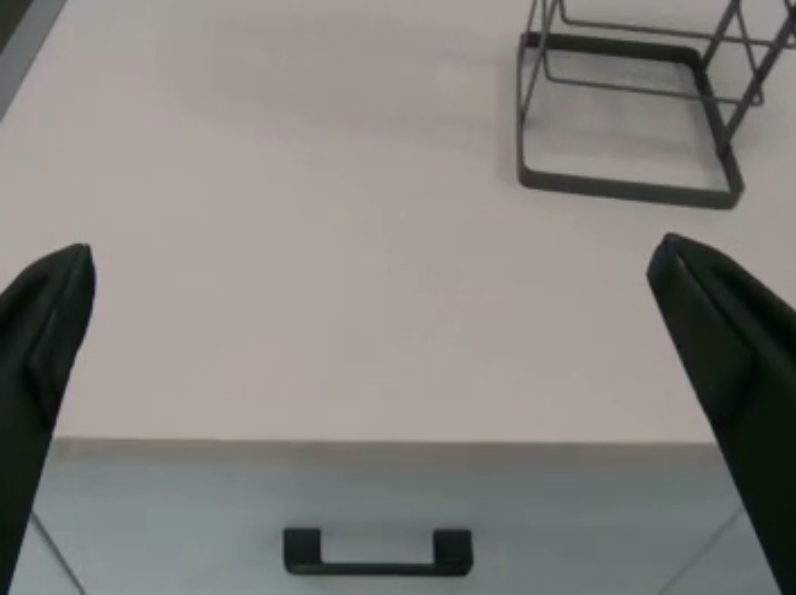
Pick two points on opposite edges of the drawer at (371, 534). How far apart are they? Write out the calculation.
Real size ~ 36.4 cm
Edges: (48, 529), (708, 540)
Size in pixels = sqrt((708 - 48)**2 + (540 - 529)**2) = 660 px
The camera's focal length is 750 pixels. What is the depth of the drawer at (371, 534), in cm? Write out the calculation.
Depth = focal length * real size / size in pixels = 750 * 36.4 / 660 = 41.4 cm
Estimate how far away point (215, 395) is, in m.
0.317
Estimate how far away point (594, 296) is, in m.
0.357
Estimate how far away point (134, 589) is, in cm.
46.9
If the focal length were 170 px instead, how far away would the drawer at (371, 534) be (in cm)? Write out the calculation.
Depth = focal length * real size / size in pixels = 170 * 36.4 / 660 = 9.4 cm
